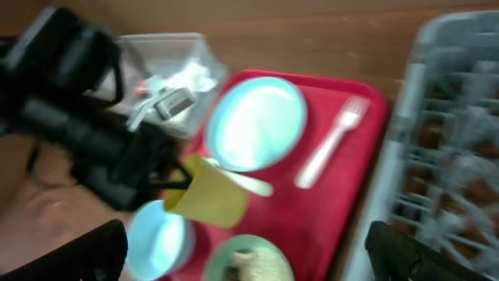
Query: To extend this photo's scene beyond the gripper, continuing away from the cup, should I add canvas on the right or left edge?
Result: right
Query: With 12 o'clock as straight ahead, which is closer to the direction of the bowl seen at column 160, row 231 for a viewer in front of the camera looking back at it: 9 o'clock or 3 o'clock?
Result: 3 o'clock
